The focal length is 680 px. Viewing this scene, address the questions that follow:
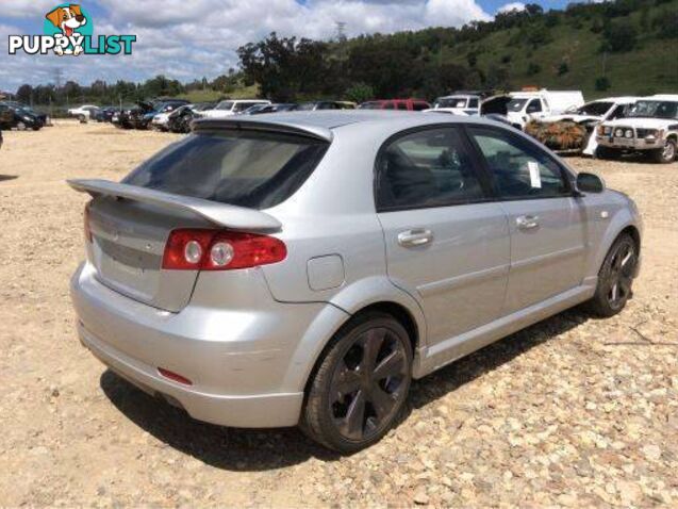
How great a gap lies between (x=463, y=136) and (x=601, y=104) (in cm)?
1989

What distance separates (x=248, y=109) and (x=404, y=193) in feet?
99.5

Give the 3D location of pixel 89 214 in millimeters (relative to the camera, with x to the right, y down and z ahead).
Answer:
(-1328, -213, 3603)

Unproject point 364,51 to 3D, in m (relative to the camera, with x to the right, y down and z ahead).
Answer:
(2.75, -21.85, 72.75)

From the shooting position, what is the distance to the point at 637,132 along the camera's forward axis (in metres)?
18.0

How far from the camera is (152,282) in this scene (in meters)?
3.11

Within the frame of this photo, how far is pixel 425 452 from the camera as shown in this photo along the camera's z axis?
345 centimetres

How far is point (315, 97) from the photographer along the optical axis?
2436 inches

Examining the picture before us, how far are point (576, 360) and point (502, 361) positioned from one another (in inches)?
19.8

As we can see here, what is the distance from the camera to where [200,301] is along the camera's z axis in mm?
2903

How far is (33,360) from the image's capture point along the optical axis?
4463 millimetres

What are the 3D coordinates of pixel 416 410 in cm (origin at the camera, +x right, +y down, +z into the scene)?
(45, 90, 388)

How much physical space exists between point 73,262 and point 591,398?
5103mm

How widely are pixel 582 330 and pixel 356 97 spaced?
59.6m

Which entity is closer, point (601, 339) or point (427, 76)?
point (601, 339)

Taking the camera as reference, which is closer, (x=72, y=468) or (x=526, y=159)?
(x=72, y=468)

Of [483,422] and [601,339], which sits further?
[601,339]

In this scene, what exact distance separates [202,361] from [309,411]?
605mm

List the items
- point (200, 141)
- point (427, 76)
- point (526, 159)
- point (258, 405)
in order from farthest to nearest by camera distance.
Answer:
point (427, 76), point (526, 159), point (200, 141), point (258, 405)

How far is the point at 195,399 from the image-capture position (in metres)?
2.96

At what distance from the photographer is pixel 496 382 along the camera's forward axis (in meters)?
4.24

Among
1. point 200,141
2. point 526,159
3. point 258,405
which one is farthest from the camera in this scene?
point 526,159

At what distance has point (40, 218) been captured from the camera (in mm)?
9230
